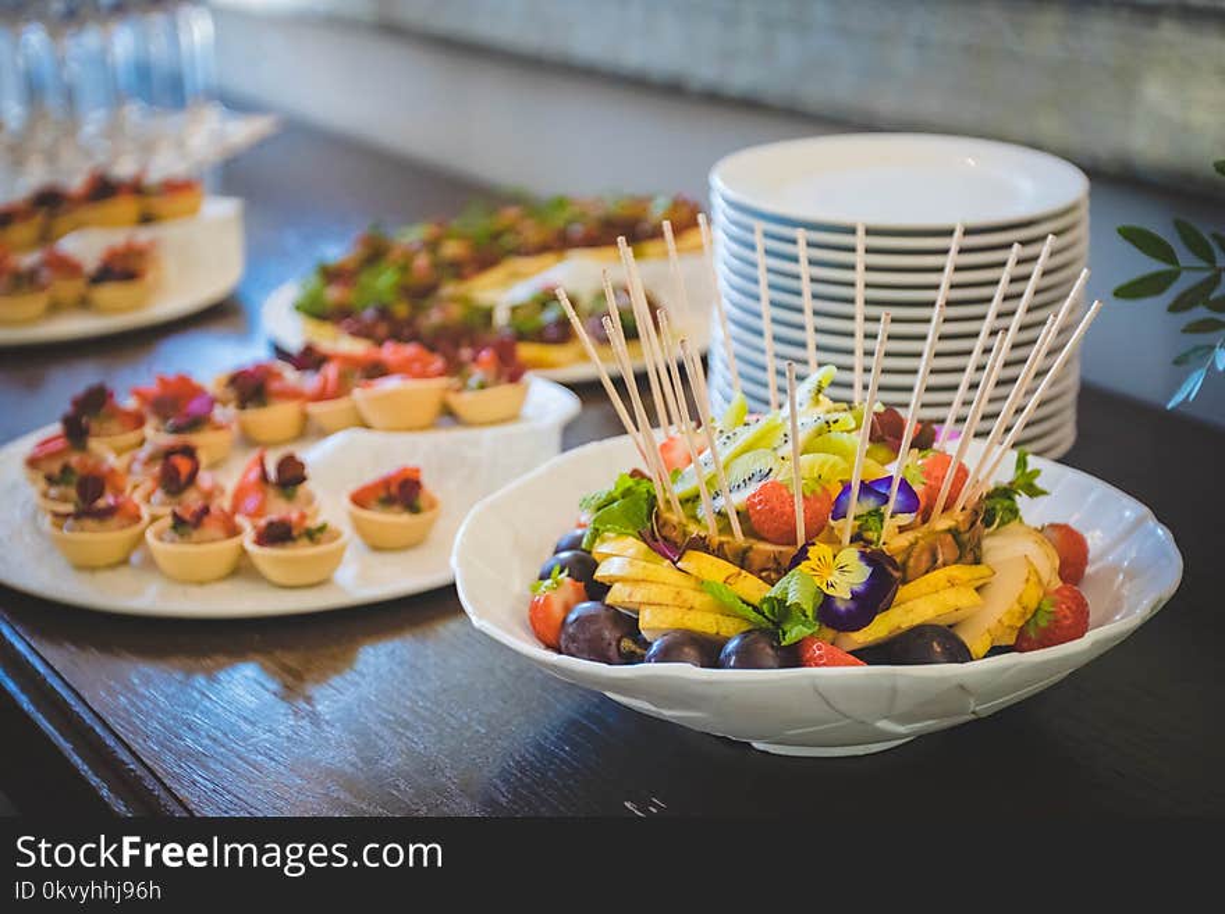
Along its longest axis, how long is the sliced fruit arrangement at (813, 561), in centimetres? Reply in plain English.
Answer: The estimated length of the sliced fruit arrangement at (813, 561) is 24.6 cm.
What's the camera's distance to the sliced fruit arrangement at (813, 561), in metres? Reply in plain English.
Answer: Along the camera's viewing axis, the sliced fruit arrangement at (813, 561) is 1.045 m out.
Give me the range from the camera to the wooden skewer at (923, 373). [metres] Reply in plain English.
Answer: Measured from the camera, the wooden skewer at (923, 373) is 1.006 m away.
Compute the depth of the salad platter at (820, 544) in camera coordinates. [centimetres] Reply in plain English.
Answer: The depth of the salad platter at (820, 544) is 105.3 cm.
